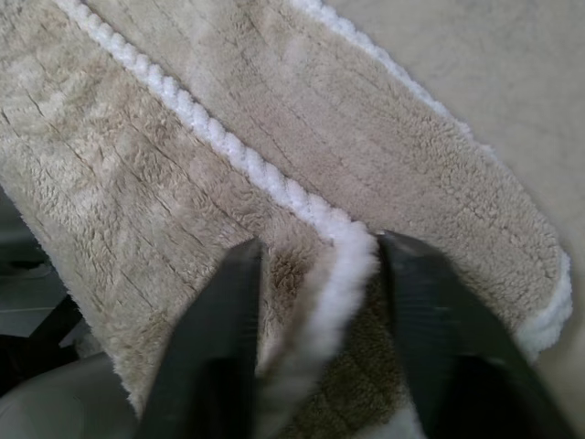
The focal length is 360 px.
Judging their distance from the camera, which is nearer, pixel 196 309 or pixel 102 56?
pixel 196 309

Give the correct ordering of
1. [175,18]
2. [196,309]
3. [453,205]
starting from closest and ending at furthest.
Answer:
[196,309]
[453,205]
[175,18]

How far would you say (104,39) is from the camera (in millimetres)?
140

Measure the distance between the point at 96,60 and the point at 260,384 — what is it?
0.132 meters

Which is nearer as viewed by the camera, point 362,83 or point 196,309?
point 196,309

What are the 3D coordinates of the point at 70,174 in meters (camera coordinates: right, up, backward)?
(-0.075, 0.016, -0.124)

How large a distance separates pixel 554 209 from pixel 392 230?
47 mm

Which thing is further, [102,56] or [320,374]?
[102,56]

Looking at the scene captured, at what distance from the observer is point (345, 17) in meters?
0.130

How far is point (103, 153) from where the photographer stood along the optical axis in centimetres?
12.3

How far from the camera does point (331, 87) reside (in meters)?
0.122

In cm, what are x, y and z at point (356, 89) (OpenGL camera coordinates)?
(2.3, 4.3, -11.9)

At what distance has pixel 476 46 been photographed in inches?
4.81

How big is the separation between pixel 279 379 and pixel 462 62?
115mm

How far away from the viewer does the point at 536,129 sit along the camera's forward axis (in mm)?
110

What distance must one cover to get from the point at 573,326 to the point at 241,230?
9.4cm

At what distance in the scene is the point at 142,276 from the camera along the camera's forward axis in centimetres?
10.8

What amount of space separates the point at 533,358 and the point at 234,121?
4.20 inches

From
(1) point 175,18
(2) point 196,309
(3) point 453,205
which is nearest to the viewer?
(2) point 196,309

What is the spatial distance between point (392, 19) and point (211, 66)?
6.8 cm

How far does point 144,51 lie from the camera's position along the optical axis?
0.440ft

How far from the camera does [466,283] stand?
89mm

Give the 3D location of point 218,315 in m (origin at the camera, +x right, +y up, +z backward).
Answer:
(-0.013, -0.018, -0.068)
